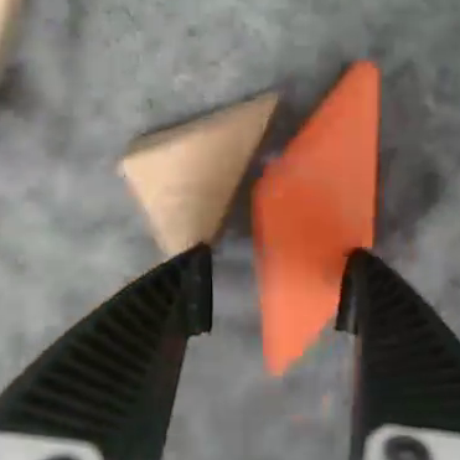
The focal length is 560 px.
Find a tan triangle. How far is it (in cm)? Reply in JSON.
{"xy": [194, 170], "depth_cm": 11.5}
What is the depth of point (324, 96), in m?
0.115
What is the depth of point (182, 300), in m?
0.108
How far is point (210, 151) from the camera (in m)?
0.113
